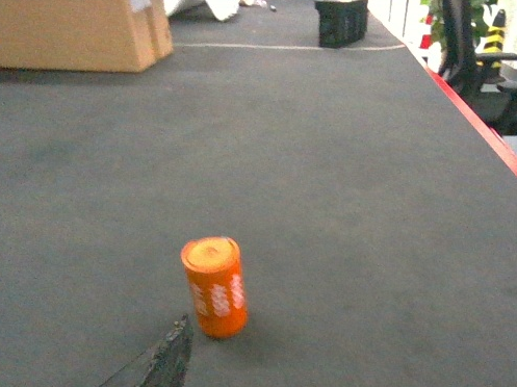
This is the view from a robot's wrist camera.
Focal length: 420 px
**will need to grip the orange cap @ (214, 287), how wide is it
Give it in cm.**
approx. 4.2 cm

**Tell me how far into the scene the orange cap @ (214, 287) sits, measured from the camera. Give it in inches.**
approx. 12.9 in

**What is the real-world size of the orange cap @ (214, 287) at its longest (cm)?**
approx. 8.9 cm

